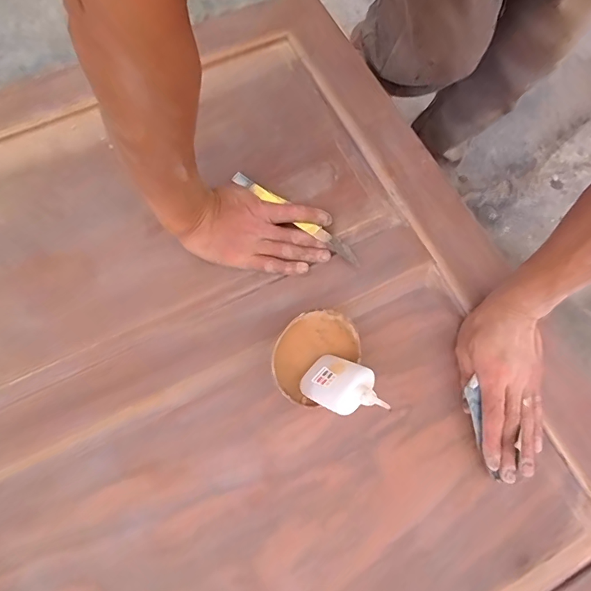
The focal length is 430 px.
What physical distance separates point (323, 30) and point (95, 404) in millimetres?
601

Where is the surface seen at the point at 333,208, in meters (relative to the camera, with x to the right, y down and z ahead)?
(0.047, -0.109, 0.527)

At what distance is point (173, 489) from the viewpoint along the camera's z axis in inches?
16.98

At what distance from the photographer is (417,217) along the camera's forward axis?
1.726 feet

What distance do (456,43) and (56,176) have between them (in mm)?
525

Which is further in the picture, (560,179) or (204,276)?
(560,179)

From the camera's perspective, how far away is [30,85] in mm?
601

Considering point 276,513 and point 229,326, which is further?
point 229,326

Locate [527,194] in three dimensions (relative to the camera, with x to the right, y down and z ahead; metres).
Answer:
(0.577, -0.251, 1.034)

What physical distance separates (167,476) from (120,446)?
58 millimetres

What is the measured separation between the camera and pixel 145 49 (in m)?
0.25

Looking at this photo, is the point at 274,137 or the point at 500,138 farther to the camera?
the point at 500,138

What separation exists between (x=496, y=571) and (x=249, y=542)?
0.24 metres

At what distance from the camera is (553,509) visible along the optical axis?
16.69 inches

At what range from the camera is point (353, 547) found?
41.1 cm

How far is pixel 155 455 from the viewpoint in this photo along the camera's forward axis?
44.2 cm

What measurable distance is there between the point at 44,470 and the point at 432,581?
394 mm

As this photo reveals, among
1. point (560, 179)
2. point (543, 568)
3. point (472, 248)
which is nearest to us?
point (543, 568)

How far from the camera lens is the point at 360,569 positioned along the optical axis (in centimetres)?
40.7

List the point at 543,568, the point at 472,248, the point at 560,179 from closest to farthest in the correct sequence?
the point at 543,568 → the point at 472,248 → the point at 560,179

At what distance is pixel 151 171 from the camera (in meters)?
0.35

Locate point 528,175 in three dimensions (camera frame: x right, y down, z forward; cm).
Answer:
(58.2, -30.1, 103.9)

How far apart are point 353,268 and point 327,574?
1.021 feet
